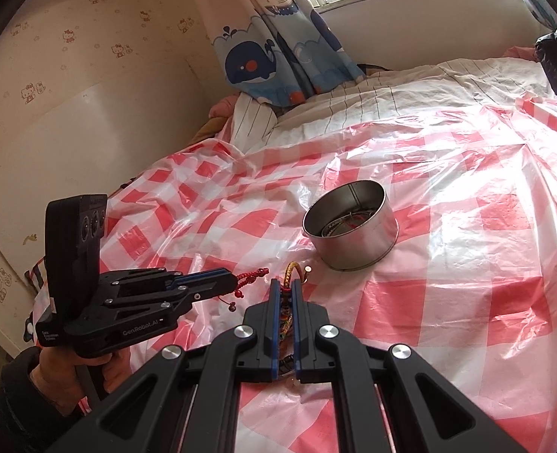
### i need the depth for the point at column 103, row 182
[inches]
29.0 in

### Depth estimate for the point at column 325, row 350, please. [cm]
7.1 cm

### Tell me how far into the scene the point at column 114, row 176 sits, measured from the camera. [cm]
77.9 cm

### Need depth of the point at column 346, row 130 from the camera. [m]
0.470 m

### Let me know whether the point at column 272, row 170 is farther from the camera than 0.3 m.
Yep

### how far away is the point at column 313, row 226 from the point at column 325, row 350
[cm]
20.6 cm

